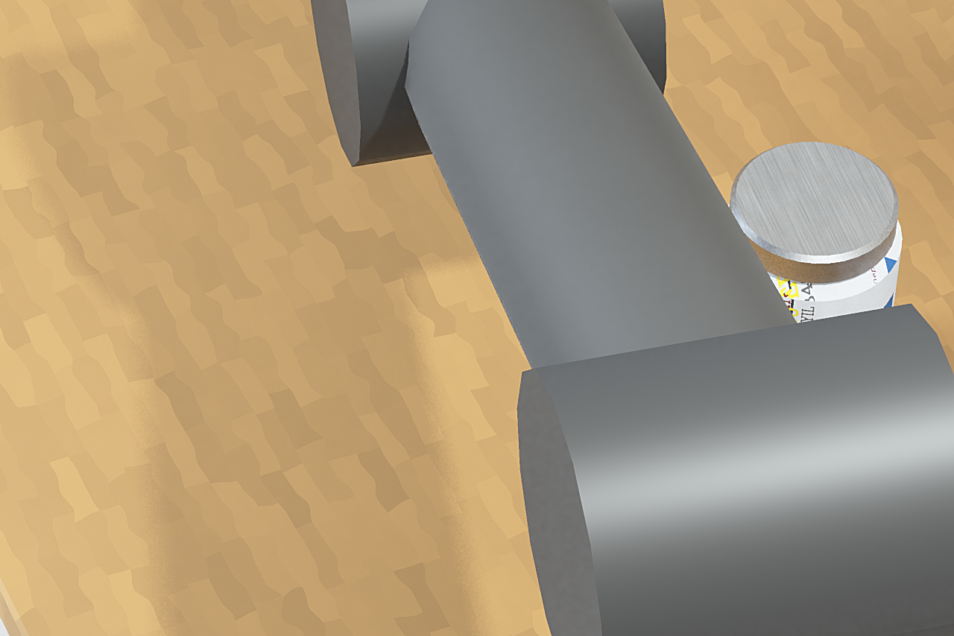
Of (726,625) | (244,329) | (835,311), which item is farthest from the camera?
(244,329)

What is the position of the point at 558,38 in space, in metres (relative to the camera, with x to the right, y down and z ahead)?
(0.026, -0.090, 1.165)

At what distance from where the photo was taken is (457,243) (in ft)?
4.931

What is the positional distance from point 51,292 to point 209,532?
0.473 feet

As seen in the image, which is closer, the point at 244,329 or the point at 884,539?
the point at 884,539

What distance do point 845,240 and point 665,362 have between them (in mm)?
383

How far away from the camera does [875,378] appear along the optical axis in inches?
38.32

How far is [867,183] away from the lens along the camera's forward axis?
137.5 centimetres

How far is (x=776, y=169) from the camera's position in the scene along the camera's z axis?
138.0cm

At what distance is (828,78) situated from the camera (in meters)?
1.569

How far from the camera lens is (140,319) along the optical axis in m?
1.474

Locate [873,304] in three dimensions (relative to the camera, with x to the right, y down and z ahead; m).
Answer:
(0.151, -0.005, 1.376)

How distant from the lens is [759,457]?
3.147ft

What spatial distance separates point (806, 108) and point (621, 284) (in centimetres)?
52.8

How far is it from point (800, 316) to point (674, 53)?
24.2 cm

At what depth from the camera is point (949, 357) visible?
1461 mm

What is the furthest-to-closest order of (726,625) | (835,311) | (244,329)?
(244,329) → (835,311) → (726,625)

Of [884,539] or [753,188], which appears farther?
[753,188]

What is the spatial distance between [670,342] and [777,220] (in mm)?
357

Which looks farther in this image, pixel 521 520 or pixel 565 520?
pixel 521 520

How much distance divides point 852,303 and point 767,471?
41.6 cm

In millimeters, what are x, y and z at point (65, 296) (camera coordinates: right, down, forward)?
(-168, -9, 1482)

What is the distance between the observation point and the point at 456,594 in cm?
138.0
